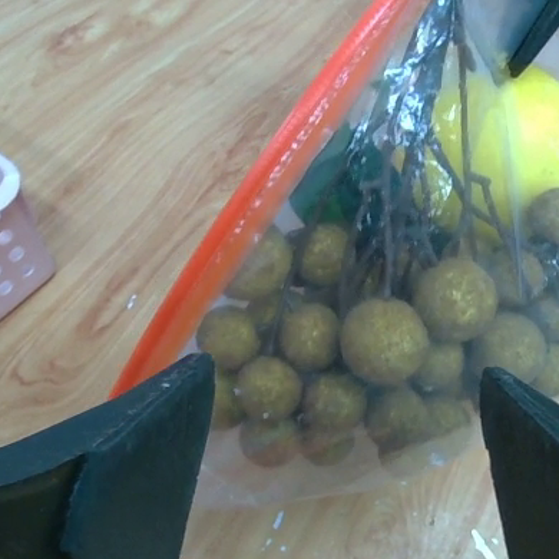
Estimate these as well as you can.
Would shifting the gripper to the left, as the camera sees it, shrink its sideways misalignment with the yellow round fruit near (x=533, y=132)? no
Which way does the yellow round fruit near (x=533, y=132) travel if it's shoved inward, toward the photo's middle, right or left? left
